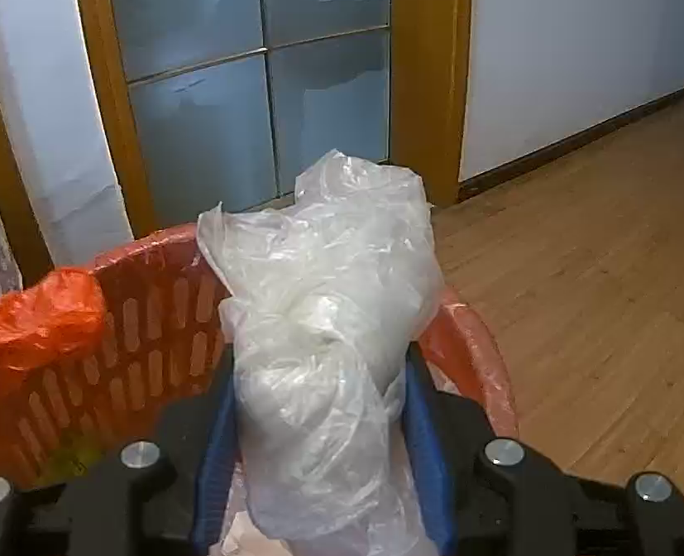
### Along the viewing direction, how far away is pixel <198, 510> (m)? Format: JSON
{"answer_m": 0.07}

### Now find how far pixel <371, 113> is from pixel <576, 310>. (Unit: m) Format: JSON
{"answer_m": 0.94}

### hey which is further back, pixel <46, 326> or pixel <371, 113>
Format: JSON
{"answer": "pixel <371, 113>"}

